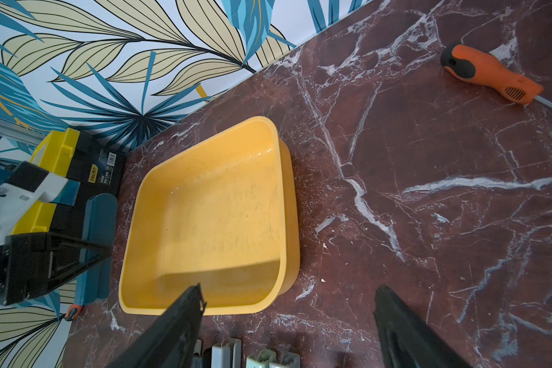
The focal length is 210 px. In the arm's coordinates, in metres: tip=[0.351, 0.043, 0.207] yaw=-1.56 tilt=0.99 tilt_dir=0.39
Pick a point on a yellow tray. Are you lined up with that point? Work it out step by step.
Yellow tray: at (214, 234)
Where the gripper would land if lowered straight down: (370, 286)
Error right in the image ≈ -0.264 m
Error up in the image ≈ 0.076 m
Image right, in the arm's axes = (cos(yaw), sin(yaw)) = (cos(-1.56), sin(-1.56)) = (0.011, -1.000)
Image up, in the arm's axes = (-sin(yaw), cos(yaw)) = (1.000, 0.011)
Move = error right * image right + error up * image up = -0.264 * (0.011, -1.000) + 0.076 * (1.000, 0.011) = (0.073, 0.265) m
Target = tip + move = (0.351, 0.043) + (0.073, 0.265) = (0.424, 0.308) m
Distance to move = sqrt(0.073^2 + 0.265^2) = 0.275 m
Lined up (within 0.02 m)? 0.275 >= 0.02, so no
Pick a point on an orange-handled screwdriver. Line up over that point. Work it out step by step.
Orange-handled screwdriver: at (473, 66)
Where the gripper would land if lowered straight down: (370, 286)
Error right in the image ≈ 0.148 m
Error up in the image ≈ 0.209 m
Image right, in the arm's axes = (cos(yaw), sin(yaw)) = (cos(-1.56), sin(-1.56)) = (0.011, -1.000)
Image up, in the arm's axes = (-sin(yaw), cos(yaw)) = (1.000, 0.011)
Move = error right * image right + error up * image up = 0.148 * (0.011, -1.000) + 0.209 * (1.000, 0.011) = (0.211, -0.146) m
Target = tip + move = (0.351, 0.043) + (0.211, -0.146) = (0.562, -0.103) m
Distance to move = sqrt(0.211^2 + (-0.146)^2) = 0.257 m
Lined up already (within 0.02 m)? 0.257 >= 0.02, so no
